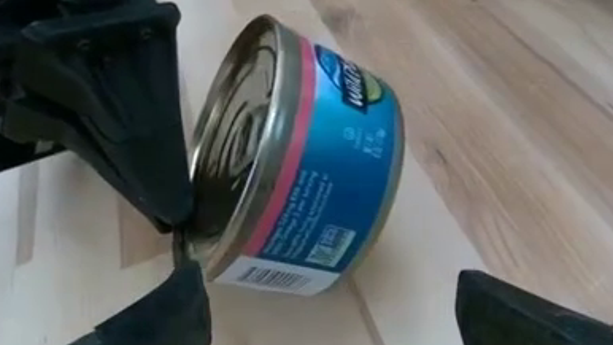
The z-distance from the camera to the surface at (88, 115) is 18.0 centimeters.
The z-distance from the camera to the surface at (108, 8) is 18.1 centimeters.
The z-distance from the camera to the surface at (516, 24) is 26.2 centimeters.
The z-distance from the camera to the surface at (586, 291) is 16.5 centimeters.
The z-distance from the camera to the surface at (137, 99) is 18.5 centimeters.
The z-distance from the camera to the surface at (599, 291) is 16.4 centimeters.
